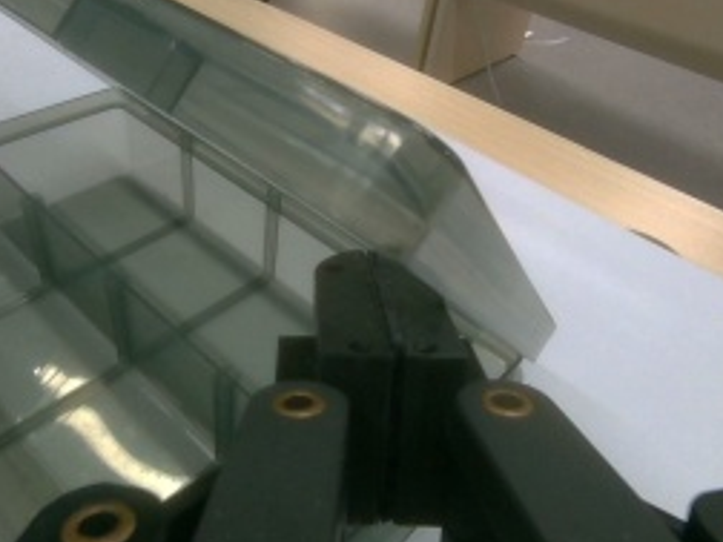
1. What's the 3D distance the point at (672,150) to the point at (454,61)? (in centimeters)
63.4 centimeters
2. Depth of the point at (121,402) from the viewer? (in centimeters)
18.7 centimeters
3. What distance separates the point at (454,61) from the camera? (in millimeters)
1828 millimeters
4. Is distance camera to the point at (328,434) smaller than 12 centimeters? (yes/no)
yes
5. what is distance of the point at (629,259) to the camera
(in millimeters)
284 millimeters
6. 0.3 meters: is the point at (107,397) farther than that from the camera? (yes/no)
no
